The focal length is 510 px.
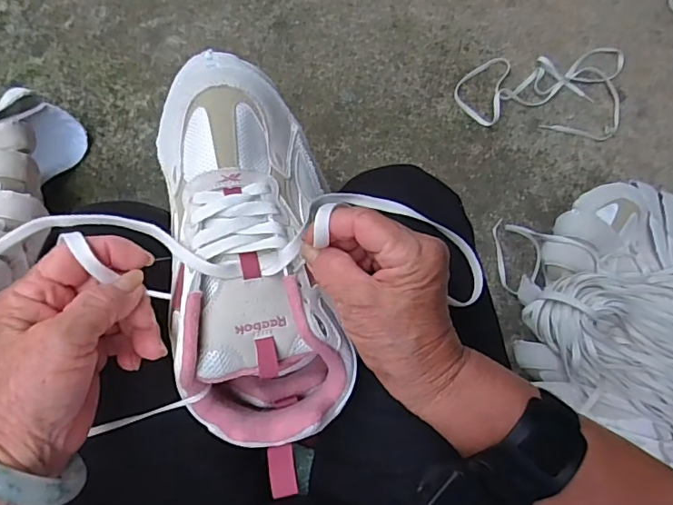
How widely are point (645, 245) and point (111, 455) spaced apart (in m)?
0.655

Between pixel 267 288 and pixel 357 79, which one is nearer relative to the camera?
pixel 267 288

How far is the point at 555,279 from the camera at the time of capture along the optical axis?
65.1 centimetres

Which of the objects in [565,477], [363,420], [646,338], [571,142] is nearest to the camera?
[565,477]

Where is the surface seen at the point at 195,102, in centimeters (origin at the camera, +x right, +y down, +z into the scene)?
(-8.8, -9.4, 32.5)

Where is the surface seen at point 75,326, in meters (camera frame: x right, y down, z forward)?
(-0.124, 0.035, 0.250)

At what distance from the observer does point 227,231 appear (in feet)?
1.010

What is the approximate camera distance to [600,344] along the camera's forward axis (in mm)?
582

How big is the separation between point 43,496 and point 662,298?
2.163 ft

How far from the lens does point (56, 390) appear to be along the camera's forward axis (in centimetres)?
24.2

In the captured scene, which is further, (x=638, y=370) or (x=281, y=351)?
(x=638, y=370)

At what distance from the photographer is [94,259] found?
287mm

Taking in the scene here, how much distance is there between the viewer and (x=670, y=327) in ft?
1.982

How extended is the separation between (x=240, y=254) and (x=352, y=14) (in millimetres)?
701

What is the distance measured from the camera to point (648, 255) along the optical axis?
65.4cm

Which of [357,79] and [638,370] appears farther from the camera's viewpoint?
[357,79]

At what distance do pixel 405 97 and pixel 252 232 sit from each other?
609 mm

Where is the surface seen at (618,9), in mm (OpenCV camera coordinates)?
(487, -420, 863)

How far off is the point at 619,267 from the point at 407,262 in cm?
50.0

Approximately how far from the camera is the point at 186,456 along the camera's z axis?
1.178 feet

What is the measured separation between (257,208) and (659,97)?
2.679 feet

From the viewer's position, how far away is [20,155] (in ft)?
2.258

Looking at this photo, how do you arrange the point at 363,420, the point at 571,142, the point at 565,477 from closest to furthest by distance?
the point at 565,477 < the point at 363,420 < the point at 571,142
